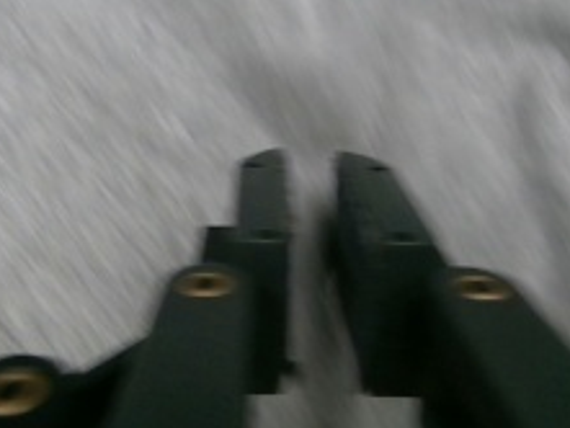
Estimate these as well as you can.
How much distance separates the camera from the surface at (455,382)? Looks like 68 mm.
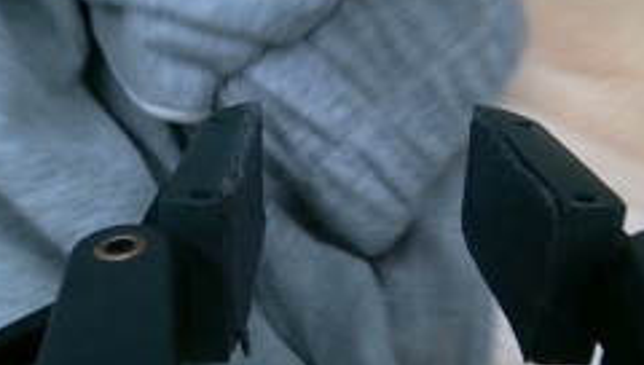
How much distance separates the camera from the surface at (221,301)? Looks like 69 mm.
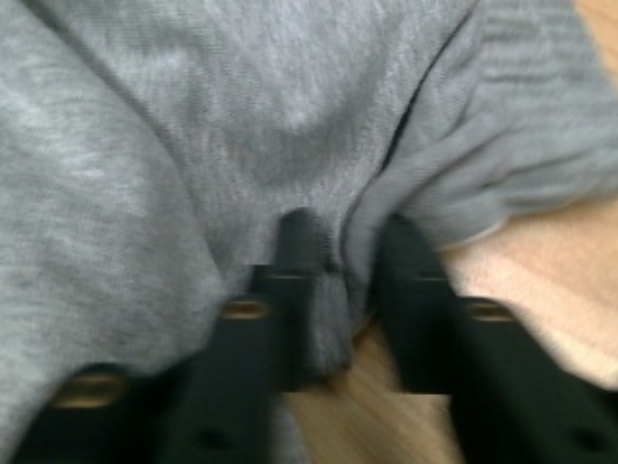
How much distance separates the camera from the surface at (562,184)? Looks like 98 mm.
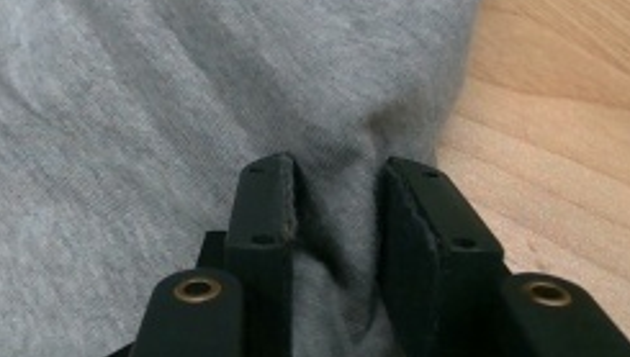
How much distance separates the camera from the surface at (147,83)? Looks like 106 mm.
